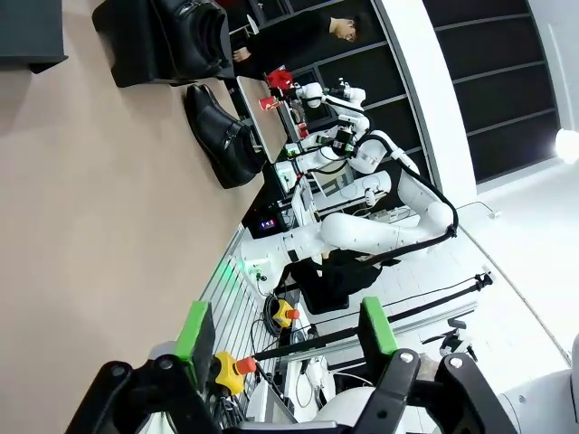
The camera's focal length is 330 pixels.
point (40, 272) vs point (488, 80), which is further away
Point (488, 80)
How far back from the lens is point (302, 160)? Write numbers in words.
Eighty-seven inches
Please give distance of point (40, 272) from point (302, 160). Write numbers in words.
Eighty inches
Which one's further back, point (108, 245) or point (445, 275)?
Point (445, 275)
